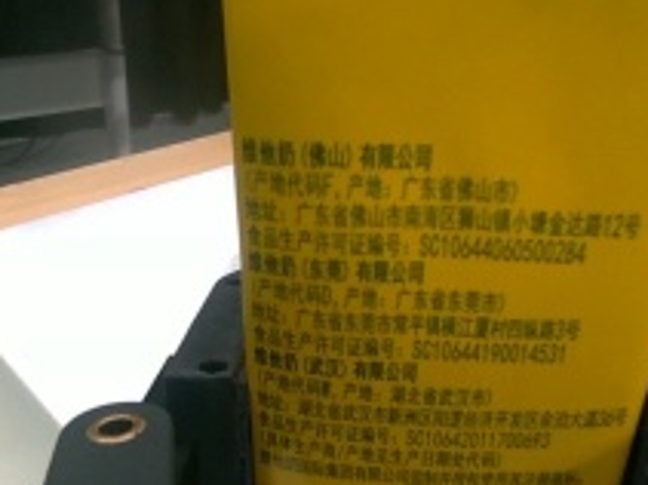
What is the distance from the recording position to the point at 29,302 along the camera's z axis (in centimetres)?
37.1

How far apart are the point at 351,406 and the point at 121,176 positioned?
20.06 inches

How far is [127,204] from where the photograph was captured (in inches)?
18.87

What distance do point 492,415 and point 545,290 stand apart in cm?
1.5

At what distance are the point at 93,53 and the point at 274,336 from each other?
6.089ft

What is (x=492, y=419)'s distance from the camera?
71mm

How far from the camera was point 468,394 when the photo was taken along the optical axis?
70 mm

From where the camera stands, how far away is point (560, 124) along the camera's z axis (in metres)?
0.06

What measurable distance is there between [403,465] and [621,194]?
0.04 meters

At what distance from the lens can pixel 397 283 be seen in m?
0.07

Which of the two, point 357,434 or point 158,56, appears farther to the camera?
point 158,56

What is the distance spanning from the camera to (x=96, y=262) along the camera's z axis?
0.41 metres

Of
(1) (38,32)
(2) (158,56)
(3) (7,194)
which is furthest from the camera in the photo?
(2) (158,56)

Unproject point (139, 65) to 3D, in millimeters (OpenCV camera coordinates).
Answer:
(-513, -491, 1914)

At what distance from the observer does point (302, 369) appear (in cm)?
7.1

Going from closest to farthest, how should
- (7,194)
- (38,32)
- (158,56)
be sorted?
(7,194) → (38,32) → (158,56)

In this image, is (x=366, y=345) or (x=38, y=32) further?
(x=38, y=32)

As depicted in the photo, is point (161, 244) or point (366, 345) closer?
point (366, 345)

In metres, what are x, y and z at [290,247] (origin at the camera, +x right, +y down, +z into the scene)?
(-0.003, 0.001, 0.067)

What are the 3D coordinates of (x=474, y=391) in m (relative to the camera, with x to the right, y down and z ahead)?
(0.016, 0.016, 0.070)

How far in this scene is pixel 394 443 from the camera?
0.07 meters

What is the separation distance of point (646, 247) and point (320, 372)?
0.116ft

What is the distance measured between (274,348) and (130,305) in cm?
32.3
